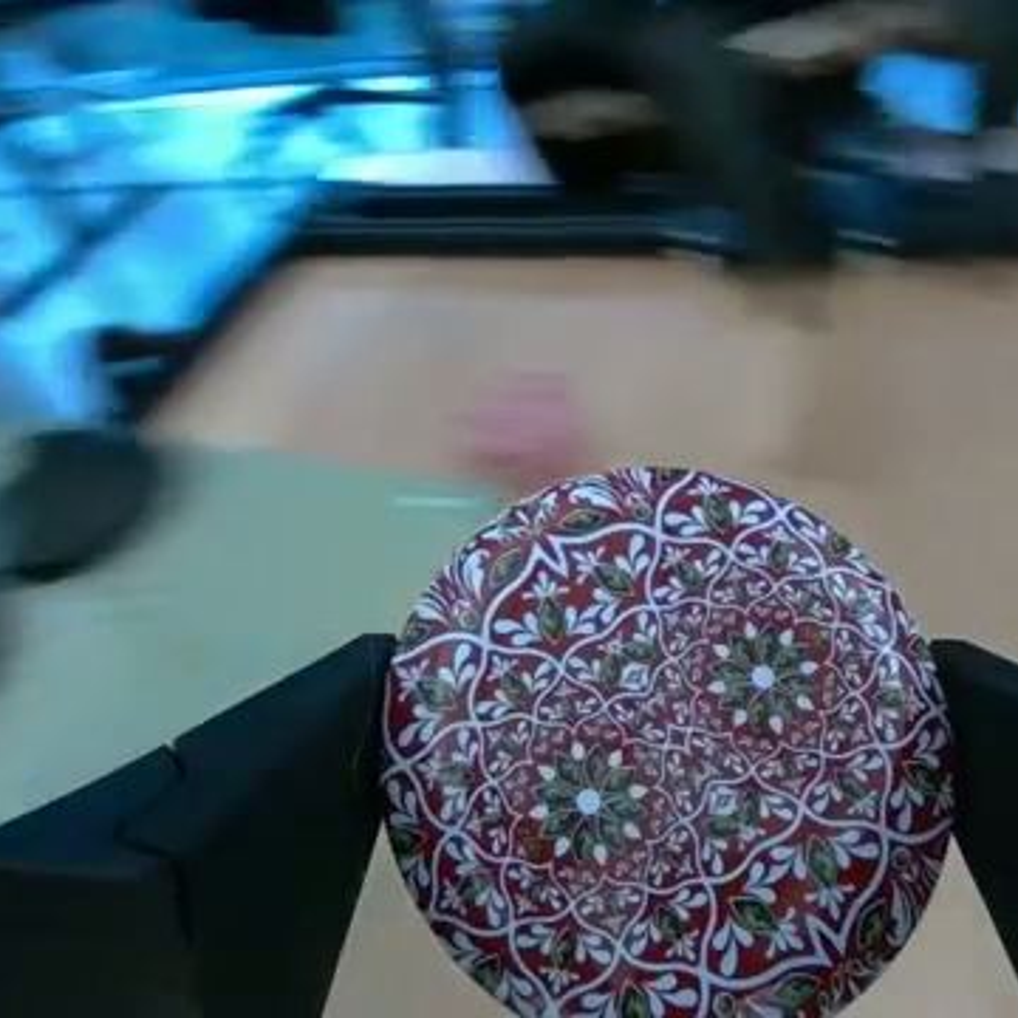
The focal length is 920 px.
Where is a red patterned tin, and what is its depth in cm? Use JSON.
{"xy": [668, 742], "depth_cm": 9.2}
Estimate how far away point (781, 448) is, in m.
0.470
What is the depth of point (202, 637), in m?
0.250
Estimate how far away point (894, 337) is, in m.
0.519
